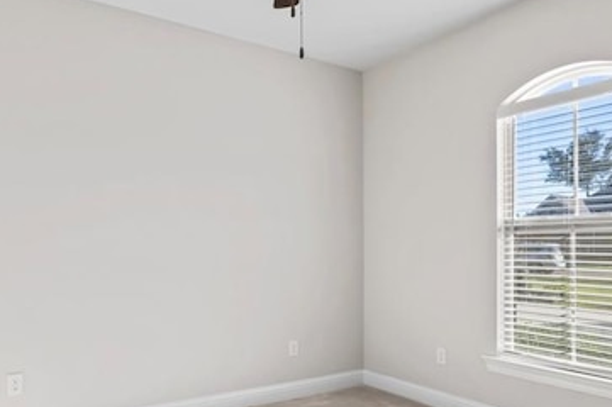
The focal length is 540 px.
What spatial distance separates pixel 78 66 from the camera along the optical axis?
3.29m

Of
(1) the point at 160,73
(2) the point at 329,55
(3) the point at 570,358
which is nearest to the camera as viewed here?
(3) the point at 570,358

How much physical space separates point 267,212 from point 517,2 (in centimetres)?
210

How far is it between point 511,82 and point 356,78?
148cm

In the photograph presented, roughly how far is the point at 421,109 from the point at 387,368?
201 centimetres

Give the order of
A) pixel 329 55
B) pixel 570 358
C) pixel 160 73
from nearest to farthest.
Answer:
pixel 570 358, pixel 160 73, pixel 329 55

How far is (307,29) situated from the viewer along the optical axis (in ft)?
12.4

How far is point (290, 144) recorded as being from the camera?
13.8ft

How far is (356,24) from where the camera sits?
370 centimetres

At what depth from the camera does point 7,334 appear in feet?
9.56

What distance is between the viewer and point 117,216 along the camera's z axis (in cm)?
335

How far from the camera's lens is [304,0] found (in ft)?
11.0

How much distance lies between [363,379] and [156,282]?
77.5 inches

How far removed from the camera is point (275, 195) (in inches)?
161

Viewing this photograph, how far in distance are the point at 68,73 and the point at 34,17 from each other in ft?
1.09

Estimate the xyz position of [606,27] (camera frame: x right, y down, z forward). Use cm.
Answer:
(157, -90, 298)

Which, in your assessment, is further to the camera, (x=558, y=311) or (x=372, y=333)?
(x=372, y=333)

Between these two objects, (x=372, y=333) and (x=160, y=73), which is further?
(x=372, y=333)

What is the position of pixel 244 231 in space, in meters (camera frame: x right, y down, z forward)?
(-0.44, 0.21, 3.90)

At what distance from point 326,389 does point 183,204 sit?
185 cm

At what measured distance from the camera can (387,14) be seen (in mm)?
3549

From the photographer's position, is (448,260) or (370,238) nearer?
(448,260)

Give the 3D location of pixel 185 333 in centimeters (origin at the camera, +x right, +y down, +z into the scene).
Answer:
(-81, 87, 355)
